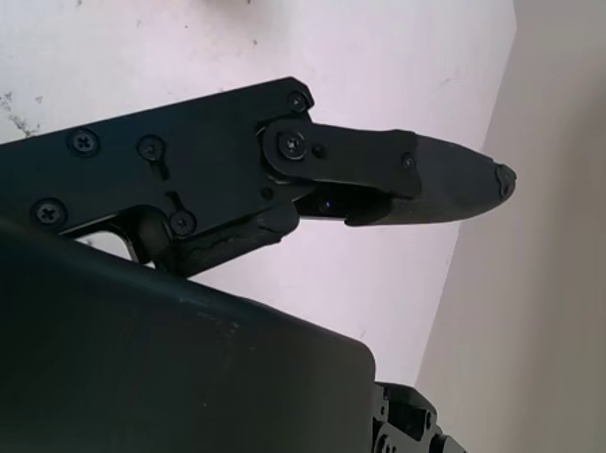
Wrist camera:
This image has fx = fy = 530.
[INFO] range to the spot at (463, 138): 0.78 meters.
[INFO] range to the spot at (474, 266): 1.09 meters.
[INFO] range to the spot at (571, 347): 0.93 meters.
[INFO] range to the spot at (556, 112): 1.28 meters.
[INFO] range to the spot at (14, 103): 0.22 meters.
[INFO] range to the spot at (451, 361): 0.99 meters.
